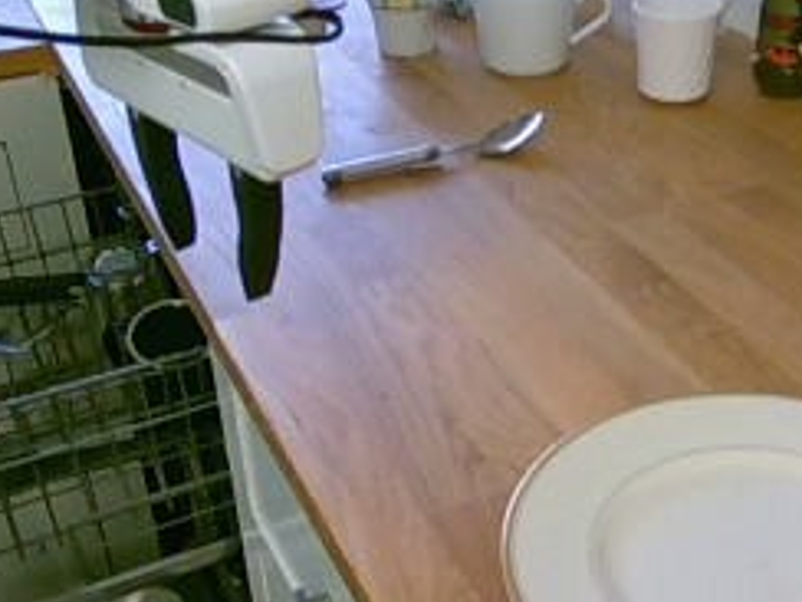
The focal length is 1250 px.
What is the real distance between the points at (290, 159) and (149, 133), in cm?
15.0
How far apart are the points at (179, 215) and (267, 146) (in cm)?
17.0
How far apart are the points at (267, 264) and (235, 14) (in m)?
0.17
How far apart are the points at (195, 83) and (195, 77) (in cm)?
0.4
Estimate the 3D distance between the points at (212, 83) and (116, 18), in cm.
10.2
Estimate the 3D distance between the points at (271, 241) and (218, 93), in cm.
10.0
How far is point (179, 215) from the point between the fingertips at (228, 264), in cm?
4.7
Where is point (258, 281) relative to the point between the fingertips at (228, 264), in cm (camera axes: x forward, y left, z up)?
-4.0, -2.8, -1.2
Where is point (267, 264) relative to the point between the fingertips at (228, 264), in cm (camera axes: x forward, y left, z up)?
-4.1, -3.4, -0.2
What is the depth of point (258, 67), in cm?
62.8
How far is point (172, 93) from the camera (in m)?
0.70
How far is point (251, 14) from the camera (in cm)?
62.1
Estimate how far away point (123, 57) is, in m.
0.73
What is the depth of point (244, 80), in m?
0.62
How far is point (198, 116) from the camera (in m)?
0.69
